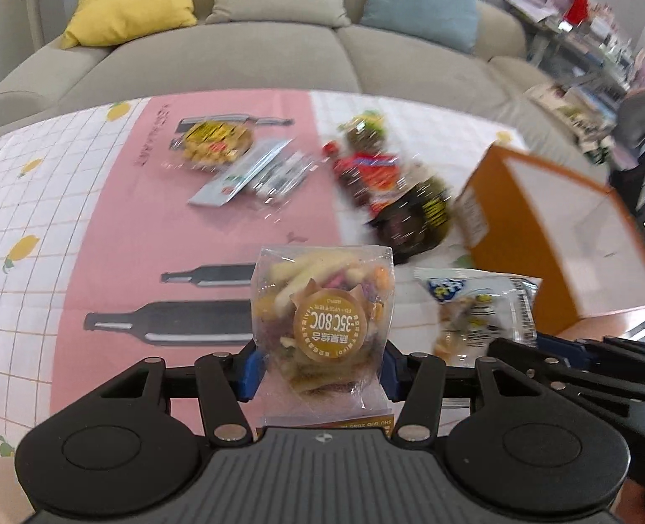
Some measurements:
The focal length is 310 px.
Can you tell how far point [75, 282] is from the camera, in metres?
about 0.247 m
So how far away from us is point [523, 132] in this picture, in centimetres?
about 66.4 cm
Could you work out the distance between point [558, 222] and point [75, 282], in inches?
about 26.3 in
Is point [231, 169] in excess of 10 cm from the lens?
yes
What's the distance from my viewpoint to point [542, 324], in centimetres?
about 21.8 cm
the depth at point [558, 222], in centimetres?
about 40.4 cm
